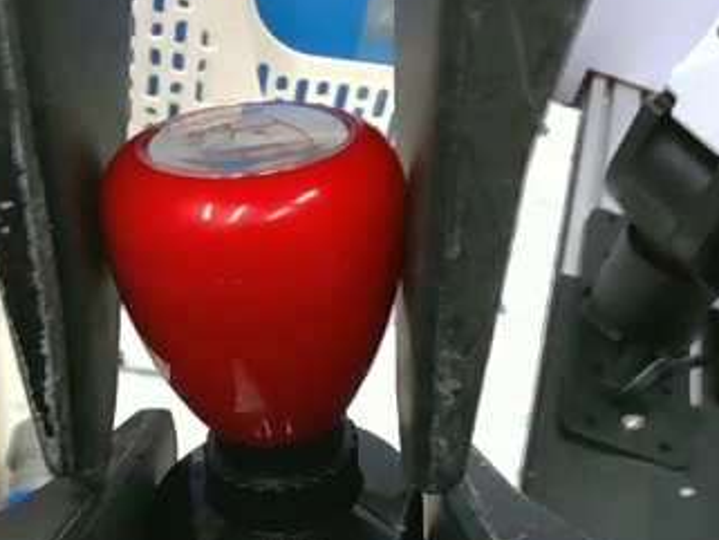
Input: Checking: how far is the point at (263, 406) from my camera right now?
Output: Roughly 0.099 meters
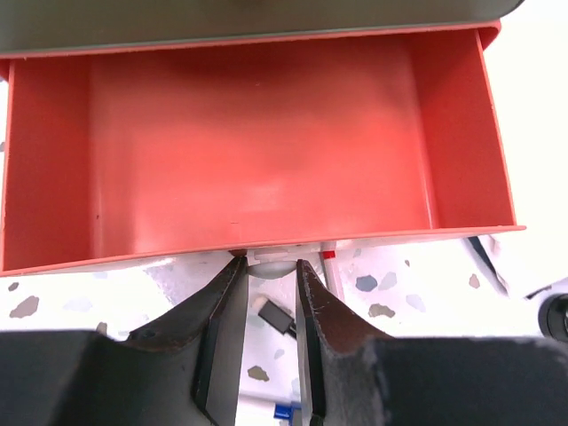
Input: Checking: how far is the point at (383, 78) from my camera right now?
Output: Roughly 0.197 meters
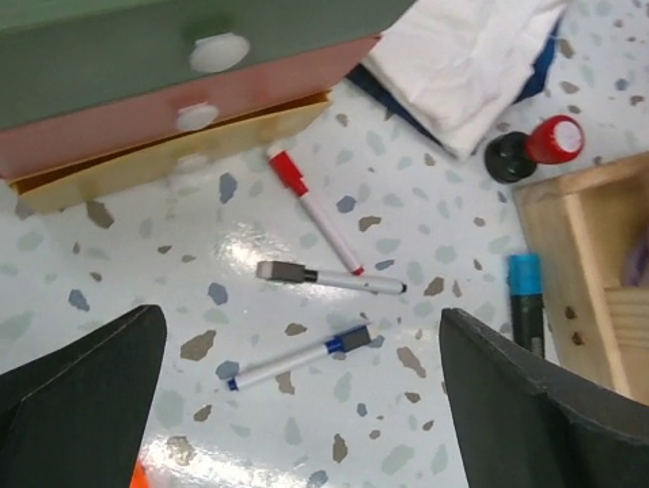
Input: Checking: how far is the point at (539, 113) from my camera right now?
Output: Roughly 0.465 meters
